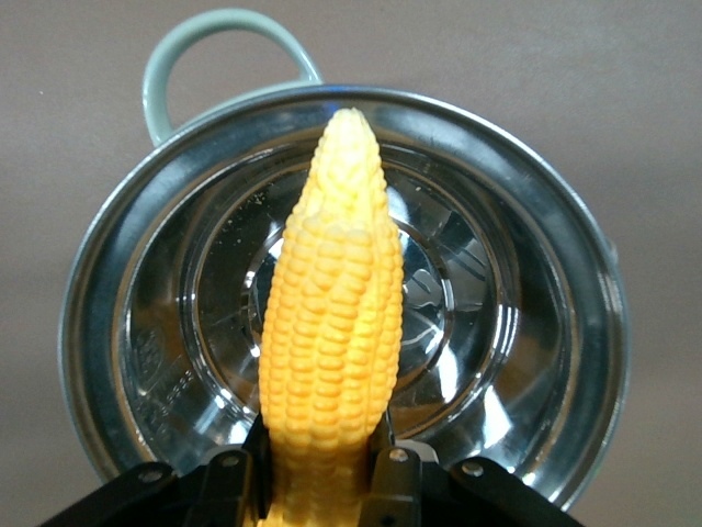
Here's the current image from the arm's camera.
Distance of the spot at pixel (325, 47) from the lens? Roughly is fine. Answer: 27 cm.
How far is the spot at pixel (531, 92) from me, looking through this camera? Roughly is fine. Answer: 27 cm.
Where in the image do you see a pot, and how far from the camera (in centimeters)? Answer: (225, 264), 24 cm
